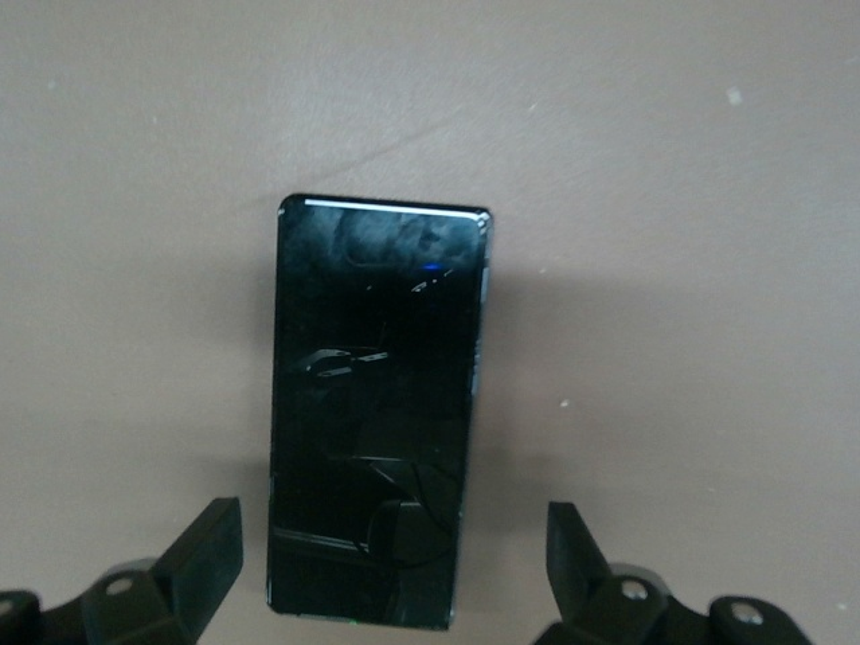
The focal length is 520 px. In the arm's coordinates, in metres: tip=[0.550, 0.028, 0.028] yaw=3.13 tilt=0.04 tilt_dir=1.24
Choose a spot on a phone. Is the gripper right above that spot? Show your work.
Phone: pixel (380, 292)
Where the gripper would land: (403, 479)
Offset right in the picture: about -0.006 m
Offset up in the picture: about 0.068 m
Picture right, in the arm's axes = (cos(yaw), sin(yaw)) = (cos(3.13), sin(3.13)) = (-1.000, 0.012)
Picture up, in the arm's axes = (-sin(yaw), cos(yaw)) = (-0.012, -1.000)
Move = offset right * picture right + offset up * picture up = -0.006 * (-1.000, 0.012) + 0.068 * (-0.012, -1.000) = (0.005, -0.068) m
Goal = tip + move = (0.550, 0.028) + (0.005, -0.068) = (0.555, -0.040) m
Length of the move = sqrt(0.005^2 + (-0.068)^2) = 0.068 m
Lined up (within 0.02 m)? 0.068 >= 0.02, so no
